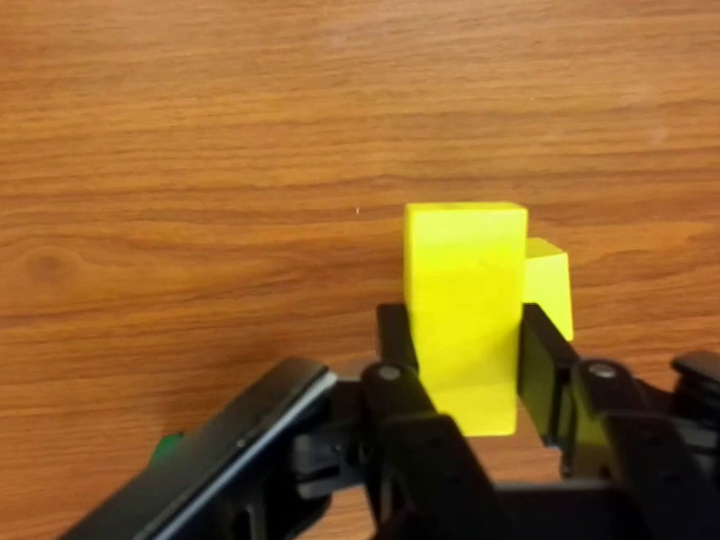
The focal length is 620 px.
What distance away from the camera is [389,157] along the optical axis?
0.28 meters

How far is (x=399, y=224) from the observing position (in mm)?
288

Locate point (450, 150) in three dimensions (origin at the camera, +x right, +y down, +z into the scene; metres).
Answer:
(0.042, -0.055, 0.284)

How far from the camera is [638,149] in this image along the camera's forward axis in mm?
288

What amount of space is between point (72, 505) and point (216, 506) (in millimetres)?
267

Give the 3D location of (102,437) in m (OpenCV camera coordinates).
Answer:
(-0.126, 0.082, 0.303)

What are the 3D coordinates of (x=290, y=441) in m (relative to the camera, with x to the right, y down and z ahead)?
(-0.012, 0.030, 0.108)

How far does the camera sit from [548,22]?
27.5cm

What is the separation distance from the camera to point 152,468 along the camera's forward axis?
0.10 metres

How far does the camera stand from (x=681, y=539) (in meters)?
0.07

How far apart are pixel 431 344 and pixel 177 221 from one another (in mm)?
165

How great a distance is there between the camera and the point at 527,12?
0.27 m

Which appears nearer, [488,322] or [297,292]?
[488,322]

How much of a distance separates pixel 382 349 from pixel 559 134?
184 millimetres

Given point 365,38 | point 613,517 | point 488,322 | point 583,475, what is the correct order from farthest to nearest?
1. point 365,38
2. point 488,322
3. point 583,475
4. point 613,517

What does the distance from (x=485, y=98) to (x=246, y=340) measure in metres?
0.16

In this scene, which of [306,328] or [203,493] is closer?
[203,493]

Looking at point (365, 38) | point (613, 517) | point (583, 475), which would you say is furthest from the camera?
point (365, 38)

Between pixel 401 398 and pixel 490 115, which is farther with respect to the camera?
pixel 490 115

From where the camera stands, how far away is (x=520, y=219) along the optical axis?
0.15 m

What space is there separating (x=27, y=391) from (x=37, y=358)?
18 millimetres

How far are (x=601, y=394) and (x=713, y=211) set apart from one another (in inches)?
8.66

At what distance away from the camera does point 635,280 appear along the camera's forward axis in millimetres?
300
